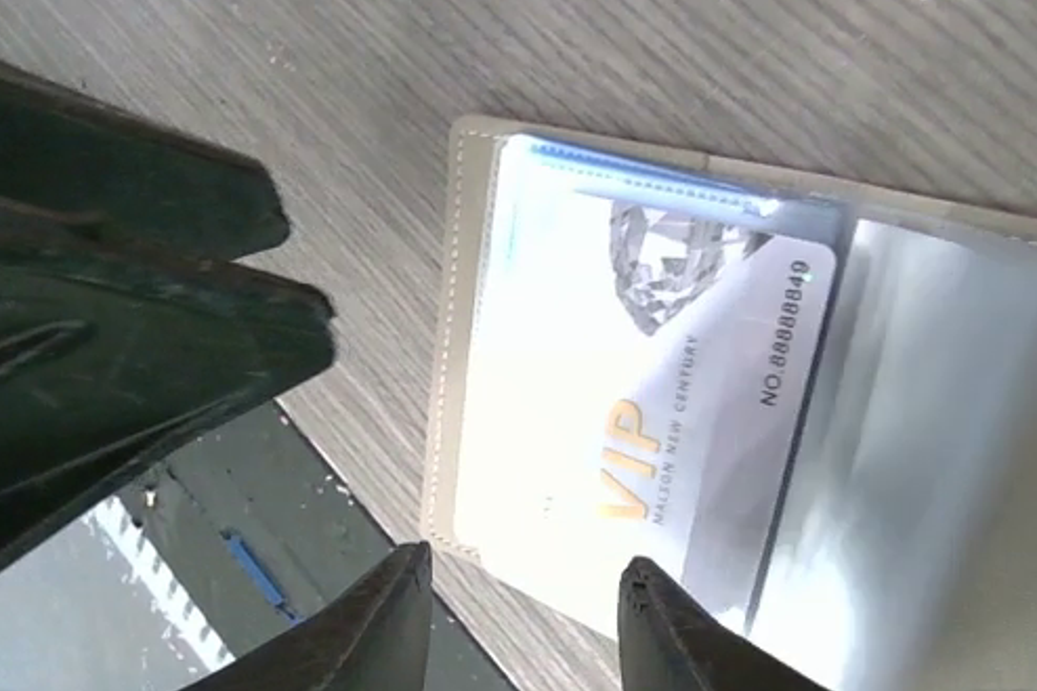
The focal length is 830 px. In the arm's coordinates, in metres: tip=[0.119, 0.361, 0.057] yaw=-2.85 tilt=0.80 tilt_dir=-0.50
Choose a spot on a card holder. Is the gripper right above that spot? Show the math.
Card holder: pixel (991, 515)
Spot straight below the gripper: (604, 517)
Gap right in the picture ≈ 0.069 m
Gap up in the picture ≈ 0.014 m
Picture right, in the arm's axes = (cos(yaw), sin(yaw)) = (cos(-2.85), sin(-2.85)) = (-0.958, -0.287)
Picture up, in the arm's axes = (-sin(yaw), cos(yaw)) = (0.287, -0.958)
Move = gap right * picture right + gap up * picture up = 0.069 * (-0.958, -0.287) + 0.014 * (0.287, -0.958) = (-0.062, -0.033) m
Goal = tip + move = (0.119, 0.361) + (-0.062, -0.033) = (0.057, 0.328) m
Distance to move = sqrt((-0.062)^2 + (-0.033)^2) = 0.070 m
Lined up (within 0.02 m)? 0.070 >= 0.02, so no
